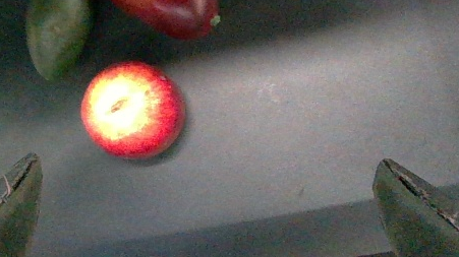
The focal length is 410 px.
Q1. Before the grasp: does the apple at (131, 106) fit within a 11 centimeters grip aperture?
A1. Yes.

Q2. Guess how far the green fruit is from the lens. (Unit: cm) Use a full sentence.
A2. Along the camera's viewing axis, the green fruit is 33 centimeters out.

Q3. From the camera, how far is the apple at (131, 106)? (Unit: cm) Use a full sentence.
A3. The depth of the apple at (131, 106) is 29 centimeters.

